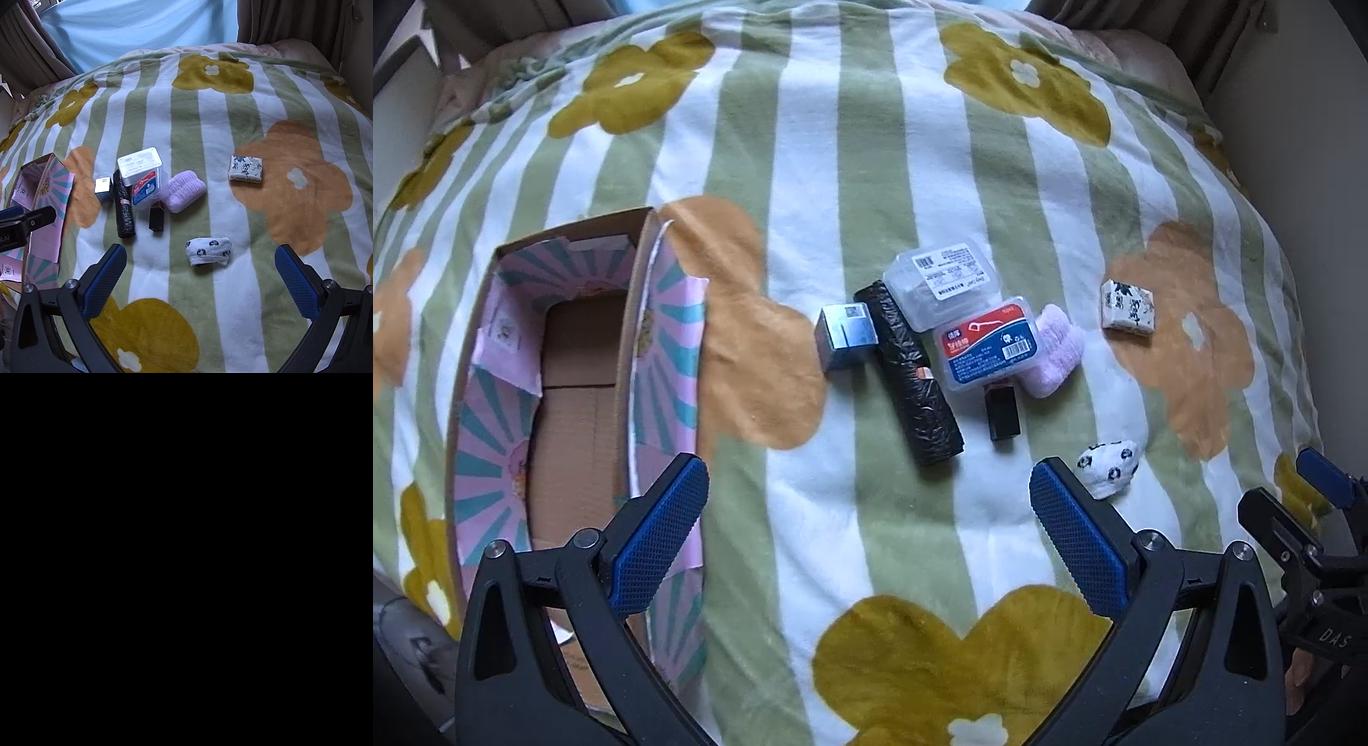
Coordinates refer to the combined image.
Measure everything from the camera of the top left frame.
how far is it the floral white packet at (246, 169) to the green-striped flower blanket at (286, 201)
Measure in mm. Approximately 93 millimetres.
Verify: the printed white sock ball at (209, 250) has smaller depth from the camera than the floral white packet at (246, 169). Yes.
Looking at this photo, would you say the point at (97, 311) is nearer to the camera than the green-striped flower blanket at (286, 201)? Yes.
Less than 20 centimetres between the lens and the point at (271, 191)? No.
